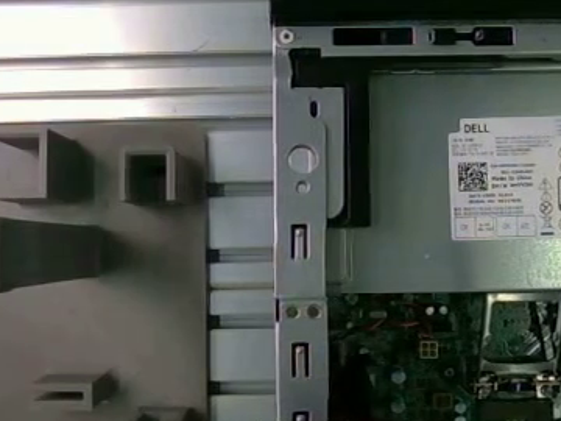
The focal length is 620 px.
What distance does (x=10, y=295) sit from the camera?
37.3 cm

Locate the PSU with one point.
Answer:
(532, 203)

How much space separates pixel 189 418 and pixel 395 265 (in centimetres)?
20.3

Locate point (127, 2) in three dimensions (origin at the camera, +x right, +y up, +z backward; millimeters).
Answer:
(-95, 128, -387)

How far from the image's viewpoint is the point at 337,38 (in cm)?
20.8

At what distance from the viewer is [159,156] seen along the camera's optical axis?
1.110 feet

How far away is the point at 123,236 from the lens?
0.372m

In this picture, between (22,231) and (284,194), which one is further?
(22,231)

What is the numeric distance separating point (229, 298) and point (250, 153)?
0.290 feet

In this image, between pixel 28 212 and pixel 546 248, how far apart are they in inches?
11.54

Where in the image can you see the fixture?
[21,297]

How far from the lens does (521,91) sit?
8.41 inches

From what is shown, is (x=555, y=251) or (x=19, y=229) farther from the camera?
(x=19, y=229)

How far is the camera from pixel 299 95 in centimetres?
20.3

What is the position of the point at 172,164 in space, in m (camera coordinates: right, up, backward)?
(-0.058, 0.024, -0.333)

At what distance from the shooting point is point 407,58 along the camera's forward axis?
0.208 metres

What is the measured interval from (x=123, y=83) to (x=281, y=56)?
20.2 cm

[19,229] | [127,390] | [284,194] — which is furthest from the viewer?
[127,390]

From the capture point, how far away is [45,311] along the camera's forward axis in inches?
14.62
